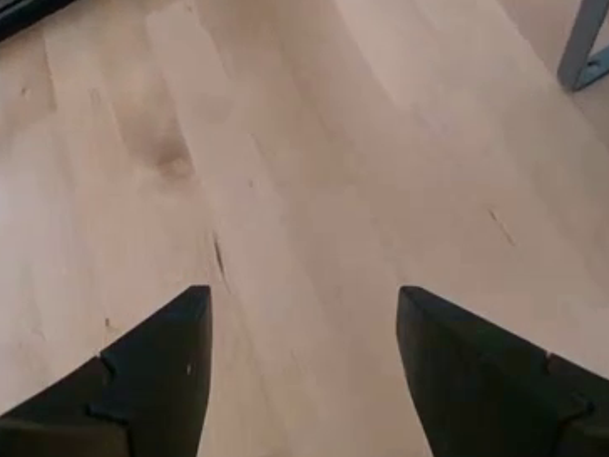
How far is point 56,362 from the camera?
1.168ft

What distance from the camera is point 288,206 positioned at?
0.36 m

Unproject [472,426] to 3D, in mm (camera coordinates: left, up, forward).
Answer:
(-24, -28, 80)

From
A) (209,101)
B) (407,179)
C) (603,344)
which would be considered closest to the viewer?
(603,344)

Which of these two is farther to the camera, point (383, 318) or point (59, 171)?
point (59, 171)

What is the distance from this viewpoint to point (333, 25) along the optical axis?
397 millimetres

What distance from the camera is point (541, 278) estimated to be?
310 millimetres

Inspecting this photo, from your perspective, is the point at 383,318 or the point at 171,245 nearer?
the point at 383,318

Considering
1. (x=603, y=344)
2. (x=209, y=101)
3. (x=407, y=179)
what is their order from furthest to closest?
(x=209, y=101) → (x=407, y=179) → (x=603, y=344)

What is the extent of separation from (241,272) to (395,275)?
97 mm

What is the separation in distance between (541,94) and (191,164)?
233 millimetres

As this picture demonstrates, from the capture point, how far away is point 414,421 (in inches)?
11.79

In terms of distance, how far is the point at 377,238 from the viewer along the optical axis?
33.8 cm

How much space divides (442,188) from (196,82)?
19.9 centimetres

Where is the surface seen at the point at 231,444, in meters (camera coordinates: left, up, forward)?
(0.043, -0.125, 0.315)

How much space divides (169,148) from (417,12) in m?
0.20

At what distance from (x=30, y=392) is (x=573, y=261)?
0.35 metres

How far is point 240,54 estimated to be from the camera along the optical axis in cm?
40.7

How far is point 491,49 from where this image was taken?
36.3 centimetres

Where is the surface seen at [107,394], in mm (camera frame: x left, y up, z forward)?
(23, -19, 62)

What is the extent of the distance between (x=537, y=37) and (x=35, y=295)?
1.260ft

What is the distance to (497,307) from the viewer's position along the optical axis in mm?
310

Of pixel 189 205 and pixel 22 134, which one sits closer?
pixel 189 205
